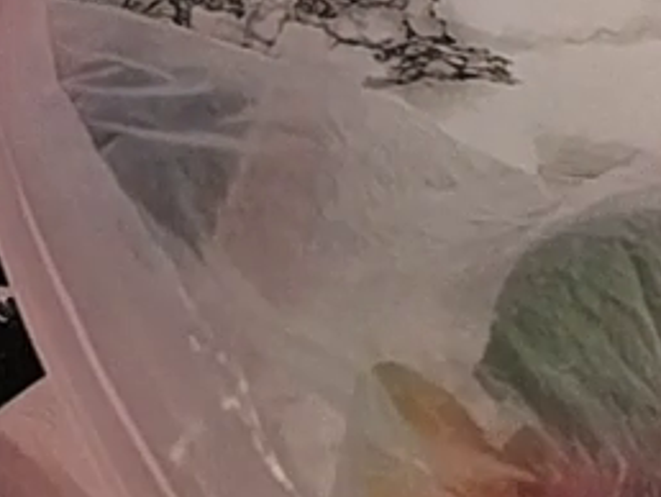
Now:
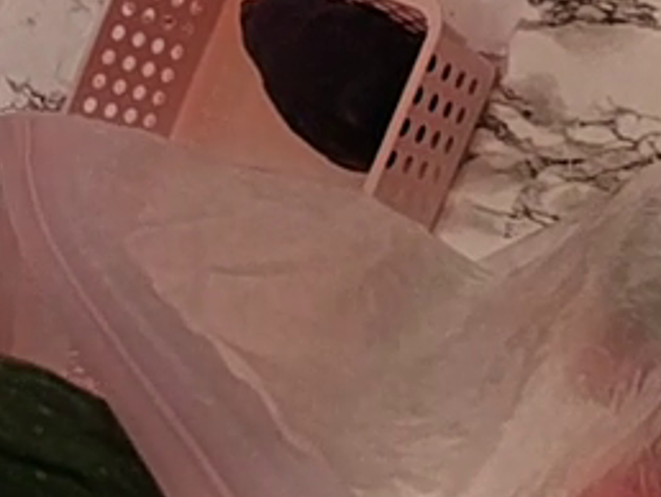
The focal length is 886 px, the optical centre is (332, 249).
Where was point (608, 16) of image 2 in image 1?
[458, 71]
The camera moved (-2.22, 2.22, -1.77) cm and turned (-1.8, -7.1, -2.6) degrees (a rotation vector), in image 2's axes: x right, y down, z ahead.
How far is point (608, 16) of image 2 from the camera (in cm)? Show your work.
Match in image 1: (458, 71)
Lens distortion: too large to triangulate
Depth by eye ≈ 39.8 cm
